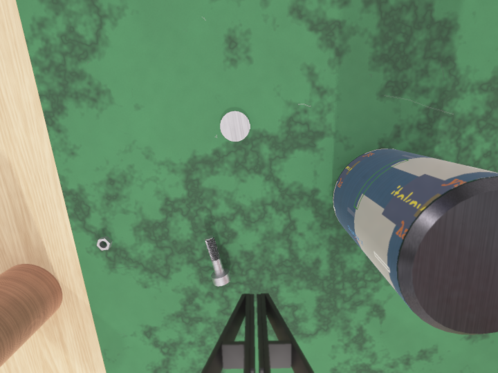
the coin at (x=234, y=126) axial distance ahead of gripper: 109 millimetres
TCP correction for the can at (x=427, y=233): right: 69 millimetres, up: 31 millimetres
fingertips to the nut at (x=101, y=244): 168 millimetres
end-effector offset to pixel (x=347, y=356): right: 86 millimetres, down: 134 millimetres, forward: 114 millimetres
